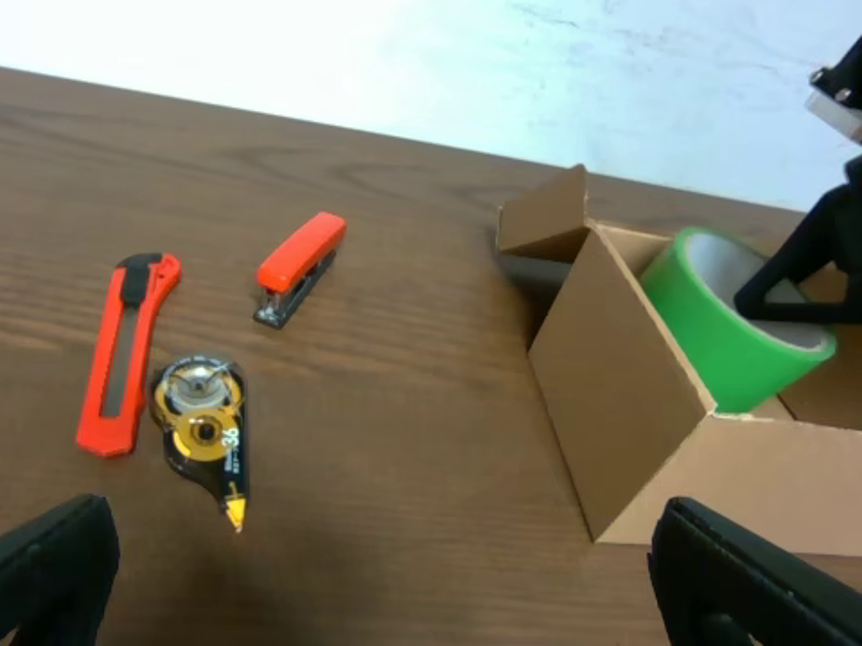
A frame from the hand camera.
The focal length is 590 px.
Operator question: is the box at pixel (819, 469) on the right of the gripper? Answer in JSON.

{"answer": true}

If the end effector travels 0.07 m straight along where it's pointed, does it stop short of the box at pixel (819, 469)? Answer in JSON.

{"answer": true}

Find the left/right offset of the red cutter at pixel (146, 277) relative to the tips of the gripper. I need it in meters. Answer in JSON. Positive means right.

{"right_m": -0.137}

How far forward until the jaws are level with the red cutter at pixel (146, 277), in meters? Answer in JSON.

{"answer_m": 0.248}

